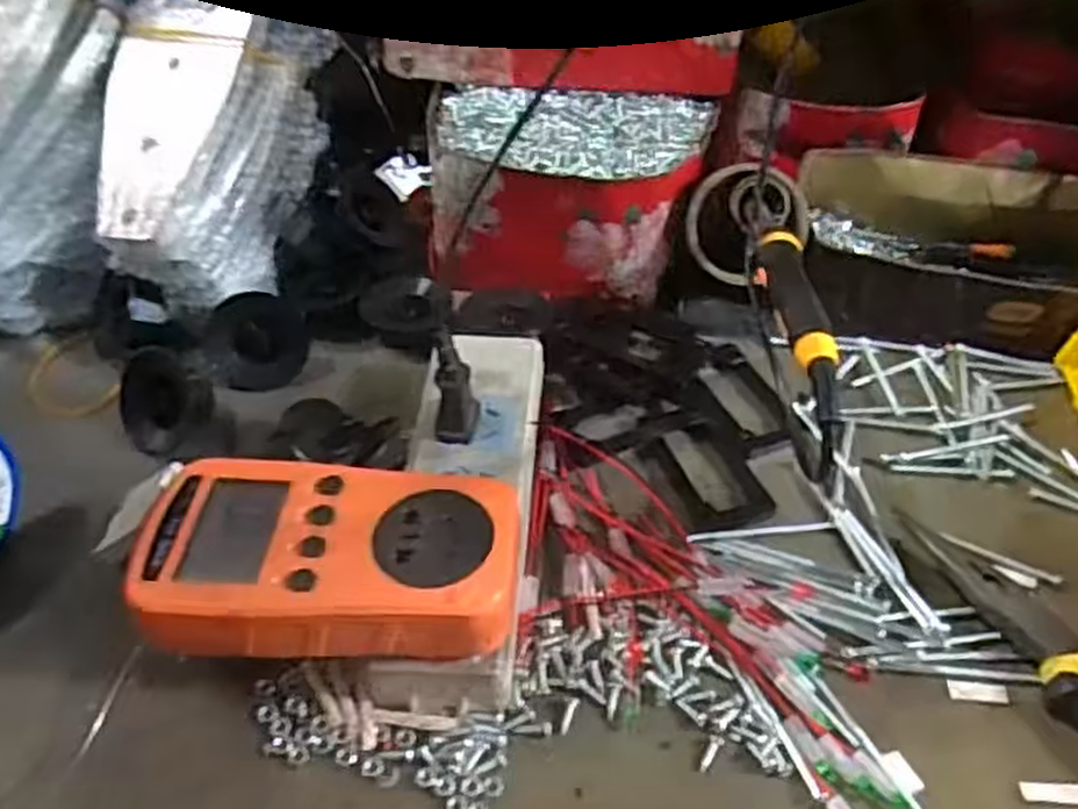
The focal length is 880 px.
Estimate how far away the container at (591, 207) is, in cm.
52.1
